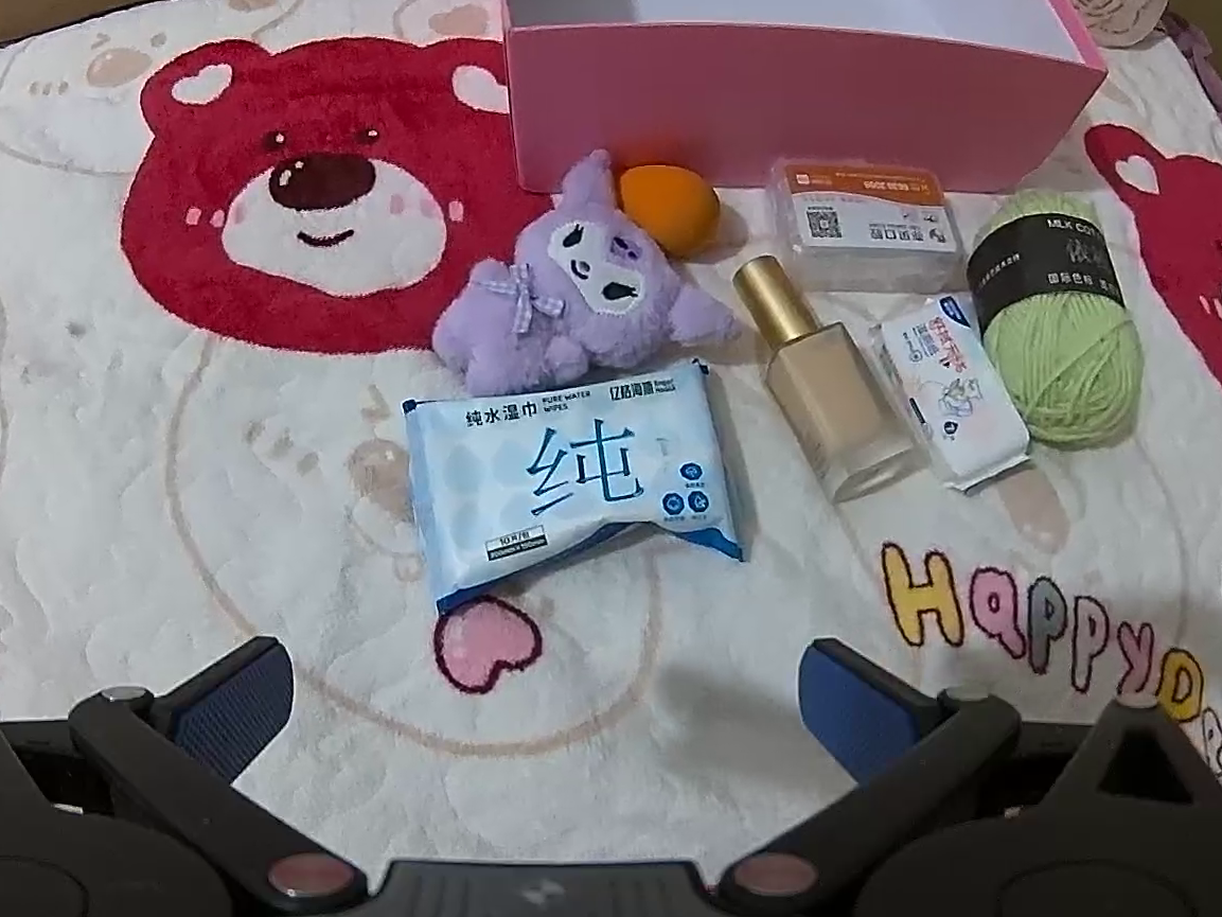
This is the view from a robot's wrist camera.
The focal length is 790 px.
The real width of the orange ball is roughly 0.051 m.
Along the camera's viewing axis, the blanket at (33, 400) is 0.326 m out.
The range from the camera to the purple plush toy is 0.311 m.
